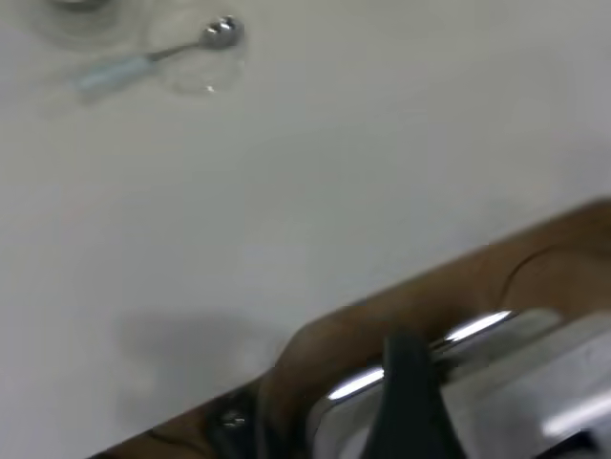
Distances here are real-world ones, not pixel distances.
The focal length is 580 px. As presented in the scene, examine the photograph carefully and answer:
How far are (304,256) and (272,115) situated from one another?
128 mm

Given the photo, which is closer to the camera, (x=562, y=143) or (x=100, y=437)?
(x=100, y=437)

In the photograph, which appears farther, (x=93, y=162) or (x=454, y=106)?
(x=454, y=106)

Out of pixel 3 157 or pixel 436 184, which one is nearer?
pixel 3 157

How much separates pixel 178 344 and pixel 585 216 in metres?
0.40

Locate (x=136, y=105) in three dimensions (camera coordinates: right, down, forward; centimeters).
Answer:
(-14.8, -11.0, 49.6)

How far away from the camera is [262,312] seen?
19.70 inches

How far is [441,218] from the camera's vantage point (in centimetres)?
54.0

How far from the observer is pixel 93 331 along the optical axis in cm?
47.3

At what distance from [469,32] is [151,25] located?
11.53 inches

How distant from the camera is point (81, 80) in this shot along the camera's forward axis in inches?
19.26

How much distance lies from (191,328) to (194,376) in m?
0.04

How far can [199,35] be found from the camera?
0.51 meters

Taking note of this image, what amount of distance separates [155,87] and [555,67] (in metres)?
0.38

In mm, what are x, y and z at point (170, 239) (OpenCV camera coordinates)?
(-119, 3, 491)

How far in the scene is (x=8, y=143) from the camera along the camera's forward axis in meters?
0.47

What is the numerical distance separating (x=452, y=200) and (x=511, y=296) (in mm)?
106

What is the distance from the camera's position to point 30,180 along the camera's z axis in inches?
18.69

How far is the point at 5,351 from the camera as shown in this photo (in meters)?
0.46

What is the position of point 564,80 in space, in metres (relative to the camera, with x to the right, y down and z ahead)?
(0.247, -0.152, 0.577)

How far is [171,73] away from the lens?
504 mm
